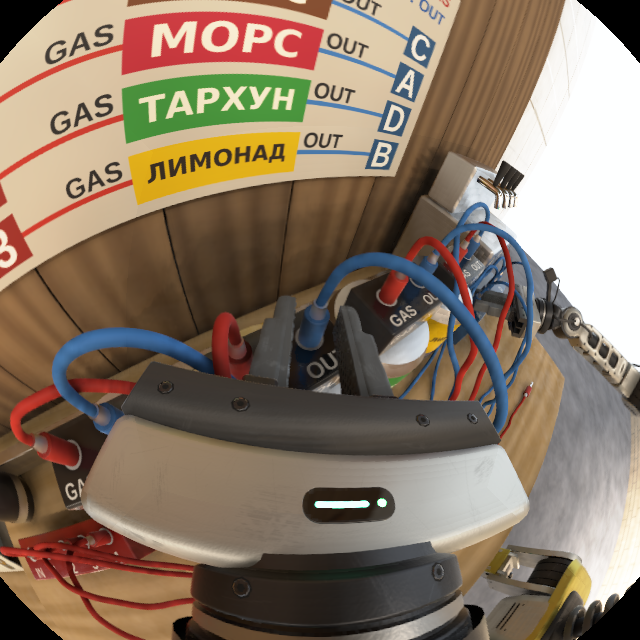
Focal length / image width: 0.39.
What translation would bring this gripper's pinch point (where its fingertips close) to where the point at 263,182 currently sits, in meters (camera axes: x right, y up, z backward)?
(-0.058, 0.144, -0.079)

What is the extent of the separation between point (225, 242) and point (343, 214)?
18.9cm

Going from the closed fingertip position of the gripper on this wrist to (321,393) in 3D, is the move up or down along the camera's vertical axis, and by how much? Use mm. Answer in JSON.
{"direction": "down", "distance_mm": 23}

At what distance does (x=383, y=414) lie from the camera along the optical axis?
0.063 m

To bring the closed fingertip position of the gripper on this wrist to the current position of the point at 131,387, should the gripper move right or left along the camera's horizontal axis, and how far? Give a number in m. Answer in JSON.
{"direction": "left", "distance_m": 0.078}

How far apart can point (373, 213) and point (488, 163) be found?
0.491m

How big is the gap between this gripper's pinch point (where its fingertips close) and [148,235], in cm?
19.1

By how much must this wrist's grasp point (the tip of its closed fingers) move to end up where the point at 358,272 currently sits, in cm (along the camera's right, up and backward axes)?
(8.5, 9.8, -36.3)

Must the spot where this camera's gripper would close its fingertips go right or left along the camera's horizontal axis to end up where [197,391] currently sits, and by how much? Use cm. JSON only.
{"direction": "left", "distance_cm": 2.8}

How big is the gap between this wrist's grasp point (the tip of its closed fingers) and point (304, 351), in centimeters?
2.7

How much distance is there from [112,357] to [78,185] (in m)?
0.248

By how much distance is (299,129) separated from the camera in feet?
0.659

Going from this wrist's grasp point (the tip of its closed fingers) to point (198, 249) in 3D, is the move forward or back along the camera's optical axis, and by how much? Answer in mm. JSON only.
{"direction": "forward", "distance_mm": 99}

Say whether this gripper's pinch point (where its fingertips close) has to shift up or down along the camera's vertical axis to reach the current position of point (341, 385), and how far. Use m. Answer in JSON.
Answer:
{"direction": "down", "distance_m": 0.034}

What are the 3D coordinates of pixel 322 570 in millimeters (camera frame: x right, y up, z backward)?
(0, -39, -24)

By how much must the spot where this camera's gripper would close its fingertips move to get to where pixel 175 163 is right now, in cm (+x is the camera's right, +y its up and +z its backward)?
(-12.2, 13.2, -0.5)

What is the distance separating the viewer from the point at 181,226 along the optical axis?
0.705 feet

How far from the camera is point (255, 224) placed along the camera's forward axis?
10.92 inches

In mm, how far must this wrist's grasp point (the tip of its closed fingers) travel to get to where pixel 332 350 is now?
30

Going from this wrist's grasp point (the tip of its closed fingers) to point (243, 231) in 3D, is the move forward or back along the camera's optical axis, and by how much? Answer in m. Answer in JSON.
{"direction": "forward", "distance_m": 0.122}
